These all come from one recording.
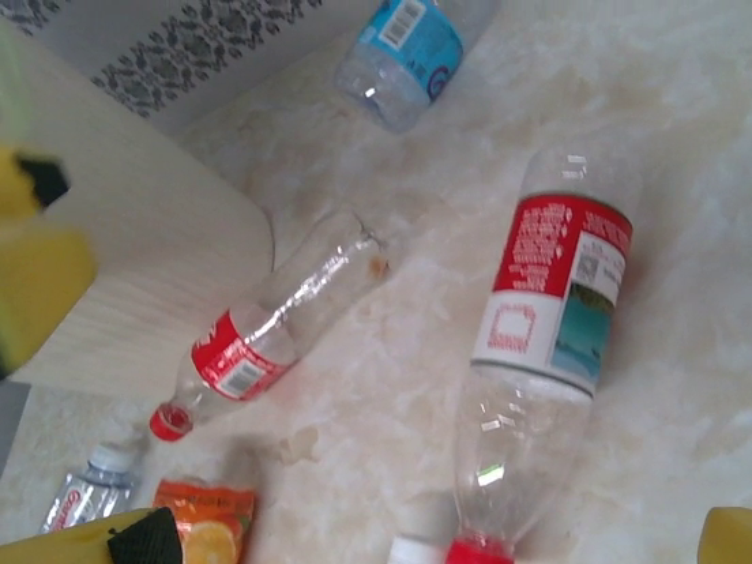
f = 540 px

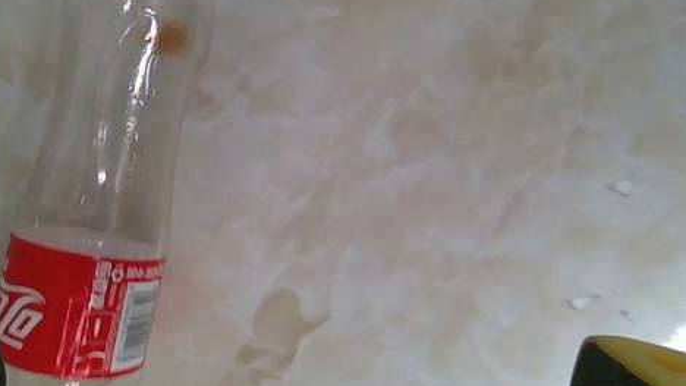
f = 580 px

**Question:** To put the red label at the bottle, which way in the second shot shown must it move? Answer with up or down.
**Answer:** Up

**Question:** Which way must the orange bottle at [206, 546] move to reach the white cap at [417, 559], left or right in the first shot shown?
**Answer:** Right

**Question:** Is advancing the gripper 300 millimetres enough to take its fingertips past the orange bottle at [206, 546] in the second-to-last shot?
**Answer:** Yes

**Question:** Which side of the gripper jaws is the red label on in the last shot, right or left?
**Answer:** Left

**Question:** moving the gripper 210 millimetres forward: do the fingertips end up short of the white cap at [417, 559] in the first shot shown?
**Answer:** No

